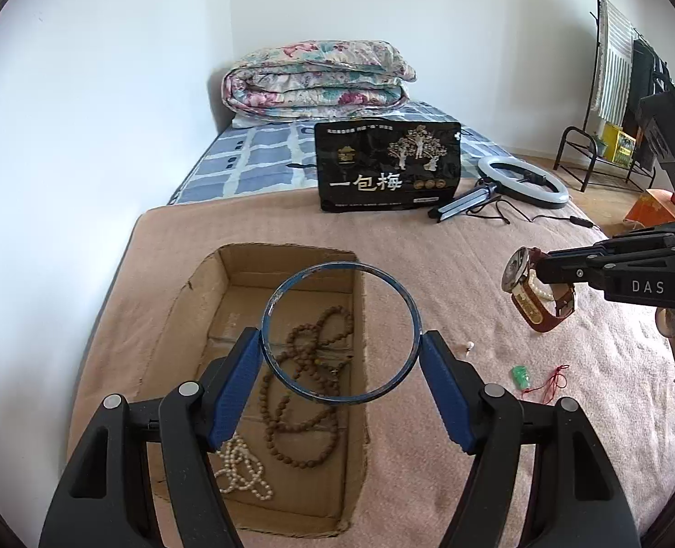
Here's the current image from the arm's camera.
What distance separates point <540, 103> from the camera?
1341 millimeters
At what distance from the camera does point <410, 59> appear?
1178 millimeters
closest to cam between point <487, 414> and the cardboard box at pixel <247, 265>?
Point <487, 414>
